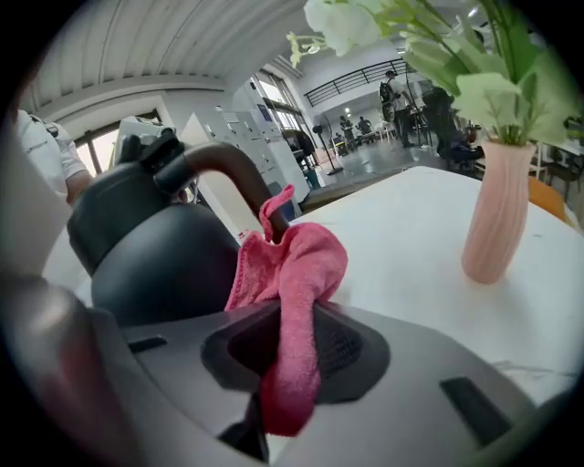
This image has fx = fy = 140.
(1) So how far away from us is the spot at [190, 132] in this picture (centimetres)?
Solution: 105.1cm
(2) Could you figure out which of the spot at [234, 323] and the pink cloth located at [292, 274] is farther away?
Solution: The pink cloth located at [292, 274]
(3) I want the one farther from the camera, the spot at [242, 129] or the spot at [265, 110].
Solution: The spot at [265, 110]
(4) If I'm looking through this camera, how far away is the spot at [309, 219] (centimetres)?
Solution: 38.4cm
